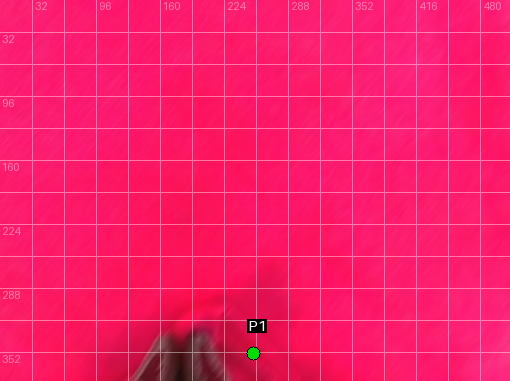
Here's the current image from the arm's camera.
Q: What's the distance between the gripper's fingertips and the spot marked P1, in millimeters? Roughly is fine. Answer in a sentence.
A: The Euclidean distance from the gripper fingertips to the spot marked P1 is 21 mm.
